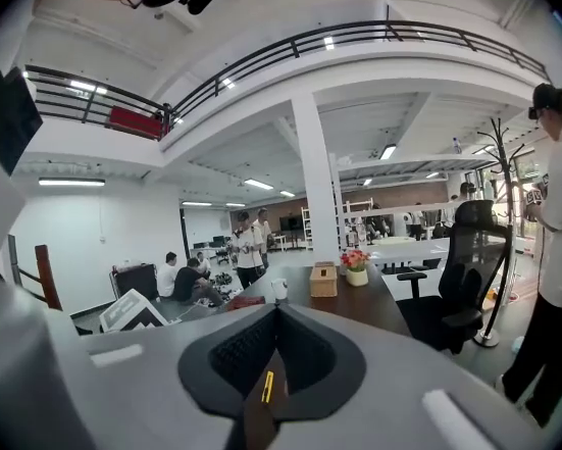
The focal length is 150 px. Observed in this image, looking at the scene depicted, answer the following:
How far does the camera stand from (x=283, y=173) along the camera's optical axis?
419.2 centimetres

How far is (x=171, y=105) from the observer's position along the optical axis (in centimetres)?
221.2

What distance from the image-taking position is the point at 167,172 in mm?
2286

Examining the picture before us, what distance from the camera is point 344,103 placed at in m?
1.55

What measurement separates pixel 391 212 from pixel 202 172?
3.44 metres

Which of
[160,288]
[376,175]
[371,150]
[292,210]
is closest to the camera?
[376,175]

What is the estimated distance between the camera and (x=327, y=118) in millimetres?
1885

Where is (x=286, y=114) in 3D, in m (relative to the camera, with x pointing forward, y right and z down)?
(1.444, 0.054, -1.168)

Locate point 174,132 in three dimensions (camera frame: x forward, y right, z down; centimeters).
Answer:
(176.9, -150.9, -134.7)

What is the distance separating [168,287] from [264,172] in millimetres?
3376

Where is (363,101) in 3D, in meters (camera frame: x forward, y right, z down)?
(1.485, 1.012, -1.535)

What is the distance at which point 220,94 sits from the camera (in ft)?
4.65

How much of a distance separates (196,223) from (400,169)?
5.61 m

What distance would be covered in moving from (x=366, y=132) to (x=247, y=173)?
282.2 cm

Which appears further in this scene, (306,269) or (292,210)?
(292,210)

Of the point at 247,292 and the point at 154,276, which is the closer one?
the point at 247,292

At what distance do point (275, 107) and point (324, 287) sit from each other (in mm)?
1607

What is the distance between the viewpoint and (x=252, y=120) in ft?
4.88

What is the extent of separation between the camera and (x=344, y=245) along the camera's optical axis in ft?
3.99

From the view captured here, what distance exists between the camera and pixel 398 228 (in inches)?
183.98

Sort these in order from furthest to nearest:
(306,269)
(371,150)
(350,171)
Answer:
(371,150) → (350,171) → (306,269)

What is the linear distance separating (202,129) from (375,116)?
2.38 metres

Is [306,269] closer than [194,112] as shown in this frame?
Yes
